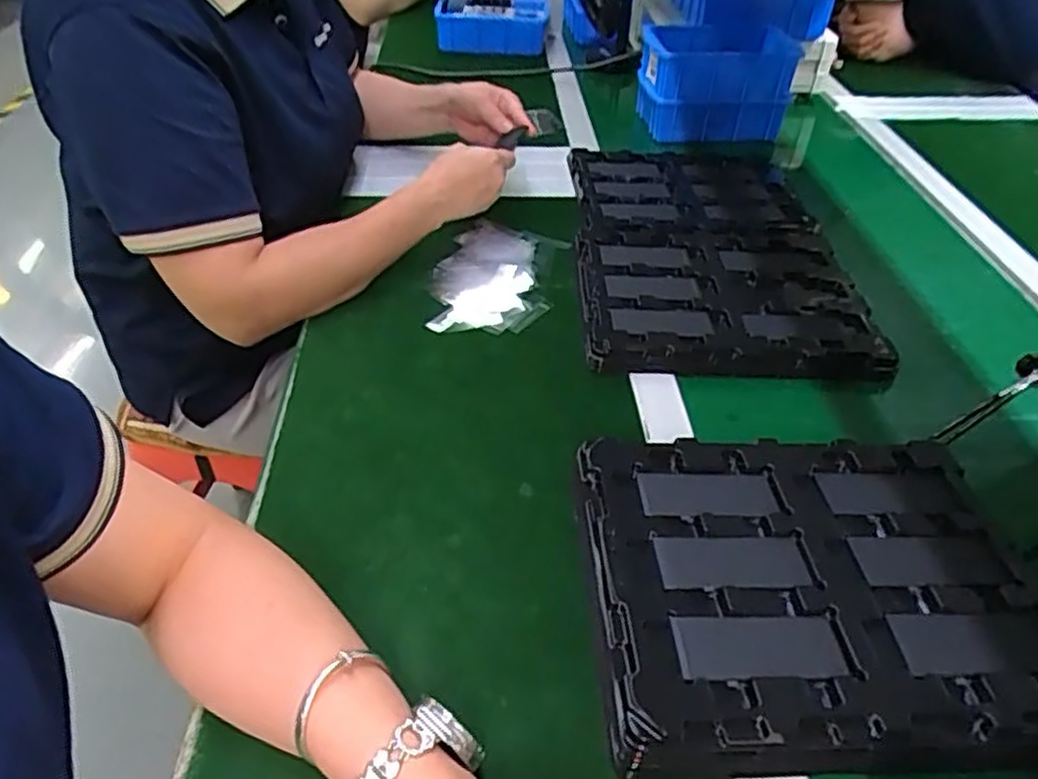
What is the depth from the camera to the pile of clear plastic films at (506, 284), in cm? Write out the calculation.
Opposite edges: (426, 327), (568, 244)
Actual span across the view ≈ 17.1 cm
Span in the image = √((568 - 426)² + (327 - 244)²) = 164 px
Focal length ≈ 720 px
Distance = focal length · actual span / span in the image = 720 · 17.1 / 164 = 75.1 cm
